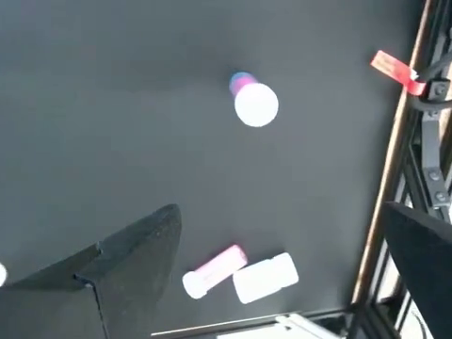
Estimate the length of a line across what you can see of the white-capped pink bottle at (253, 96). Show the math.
Actual size ≈ 2.6 cm
Edge pixels: (239, 118), (262, 83)
Size in pixels = √((262 − 239)² + (118 − 83)²) = 42 px
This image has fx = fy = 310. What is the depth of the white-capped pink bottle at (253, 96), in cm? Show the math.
Distance from the camera = focal length × actual size / size in pixels = 310 × 2.6 / 42 = 19.2 cm
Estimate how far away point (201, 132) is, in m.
0.254
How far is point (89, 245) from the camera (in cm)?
28.2
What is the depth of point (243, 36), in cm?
22.7
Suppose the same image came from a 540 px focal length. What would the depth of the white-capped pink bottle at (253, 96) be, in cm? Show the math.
Distance from the camera = focal length × actual size / size in pixels = 540 × 2.6 / 42 = 33.4 cm
